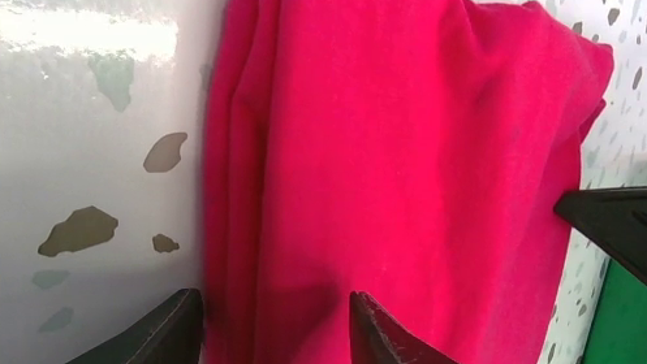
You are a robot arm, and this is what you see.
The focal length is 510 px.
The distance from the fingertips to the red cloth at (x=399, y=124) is seven centimetres.
